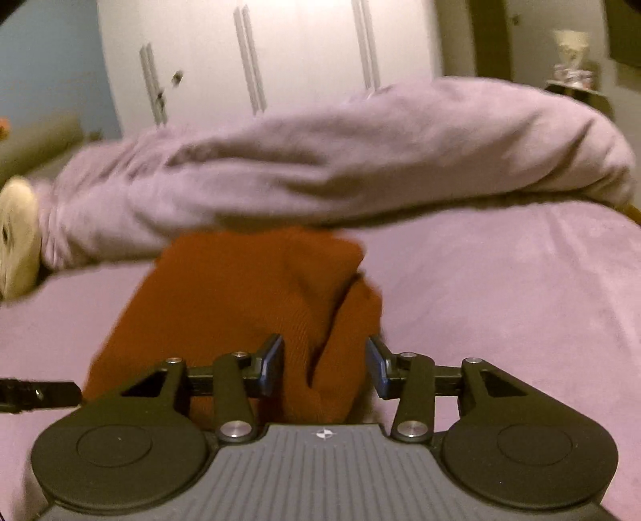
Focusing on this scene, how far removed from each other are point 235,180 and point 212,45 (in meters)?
1.996

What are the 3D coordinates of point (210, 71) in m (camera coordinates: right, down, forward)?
(-0.817, -1.439, 1.687)

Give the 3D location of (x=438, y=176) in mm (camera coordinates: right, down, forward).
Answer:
(146, -122, 351)

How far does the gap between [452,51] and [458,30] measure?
0.329 meters

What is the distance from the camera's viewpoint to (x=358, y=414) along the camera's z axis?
6.36 inches

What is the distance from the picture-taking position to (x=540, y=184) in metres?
0.358

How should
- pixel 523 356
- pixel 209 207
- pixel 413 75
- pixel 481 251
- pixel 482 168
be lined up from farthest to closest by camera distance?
pixel 413 75 → pixel 209 207 → pixel 482 168 → pixel 481 251 → pixel 523 356

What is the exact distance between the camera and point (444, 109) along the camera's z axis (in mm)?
331

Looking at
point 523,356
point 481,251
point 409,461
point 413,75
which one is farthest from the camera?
point 413,75

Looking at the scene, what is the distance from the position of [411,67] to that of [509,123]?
5.973 feet

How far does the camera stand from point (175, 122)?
190.0 cm

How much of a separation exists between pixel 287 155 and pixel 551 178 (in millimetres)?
403

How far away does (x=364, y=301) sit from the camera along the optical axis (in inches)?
6.89

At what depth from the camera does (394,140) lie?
33.9 centimetres

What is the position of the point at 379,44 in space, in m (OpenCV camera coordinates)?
(0.376, -1.531, 1.568)

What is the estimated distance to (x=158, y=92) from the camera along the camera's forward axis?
174.2 centimetres

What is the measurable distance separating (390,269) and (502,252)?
0.132 metres

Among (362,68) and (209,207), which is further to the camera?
(362,68)

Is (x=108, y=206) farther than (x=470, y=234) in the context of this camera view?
Yes

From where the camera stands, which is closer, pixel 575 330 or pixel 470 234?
pixel 575 330

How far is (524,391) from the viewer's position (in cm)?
6.3

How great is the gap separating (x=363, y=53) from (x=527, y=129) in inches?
71.48

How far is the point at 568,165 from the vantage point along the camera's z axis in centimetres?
32.6
